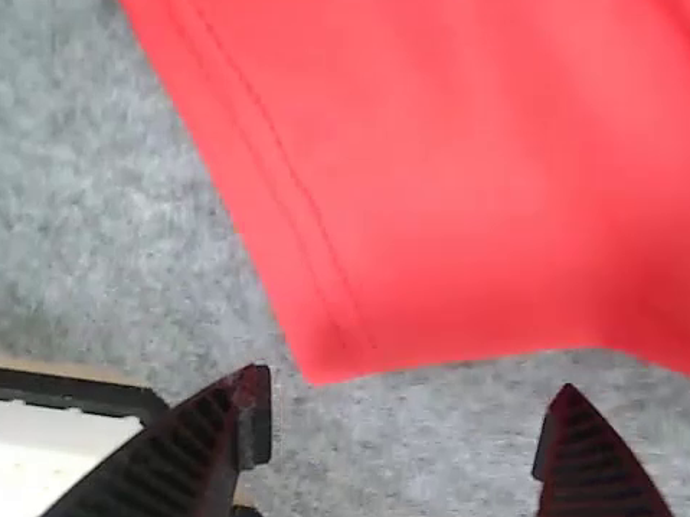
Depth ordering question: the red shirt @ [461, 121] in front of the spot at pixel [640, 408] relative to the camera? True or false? true
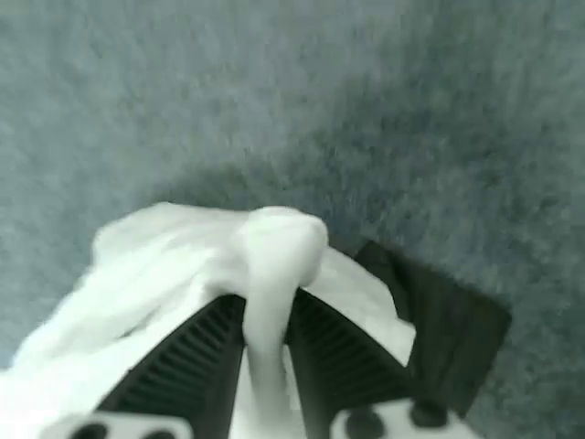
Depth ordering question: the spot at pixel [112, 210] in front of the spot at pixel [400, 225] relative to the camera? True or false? false
